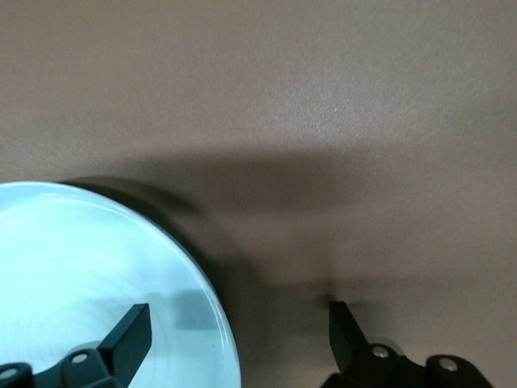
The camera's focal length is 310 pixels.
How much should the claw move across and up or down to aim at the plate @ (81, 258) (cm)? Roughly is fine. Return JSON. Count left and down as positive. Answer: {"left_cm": 8, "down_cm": -3}
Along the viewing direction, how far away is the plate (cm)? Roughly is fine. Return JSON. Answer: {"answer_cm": 16}
